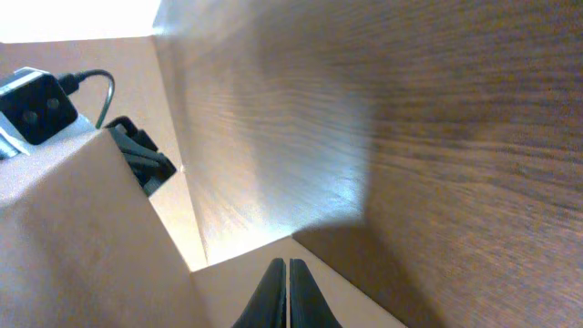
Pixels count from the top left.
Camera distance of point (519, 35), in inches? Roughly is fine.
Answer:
Approximately 4 in.
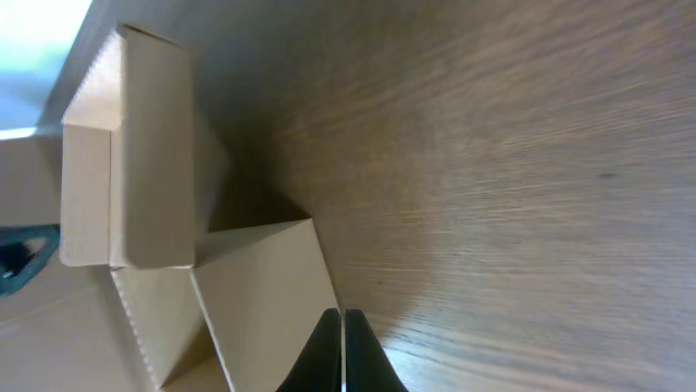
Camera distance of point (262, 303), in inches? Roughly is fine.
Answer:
Approximately 9 in.
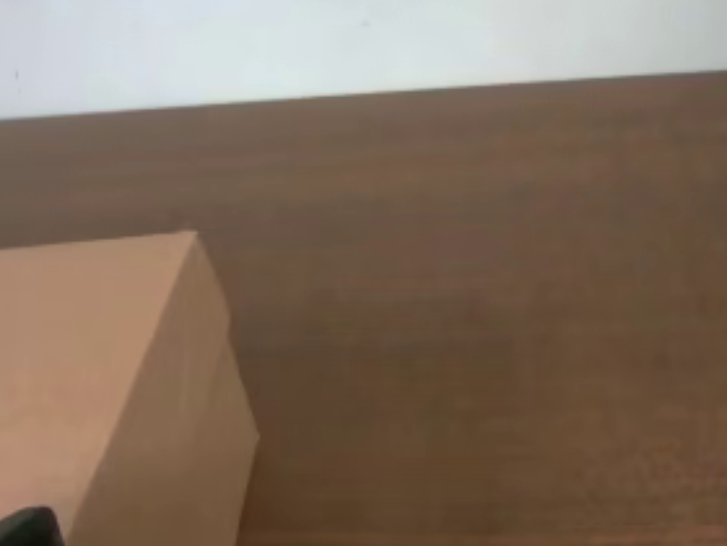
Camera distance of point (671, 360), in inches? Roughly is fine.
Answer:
Approximately 14 in.
